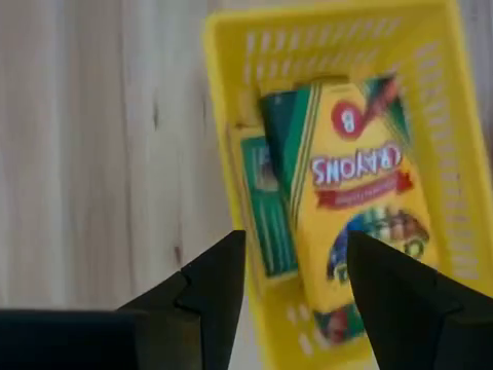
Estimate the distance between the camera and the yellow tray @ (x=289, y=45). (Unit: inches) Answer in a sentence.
The distance between the lens and the yellow tray is 6.2 in.

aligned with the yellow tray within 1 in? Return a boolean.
false

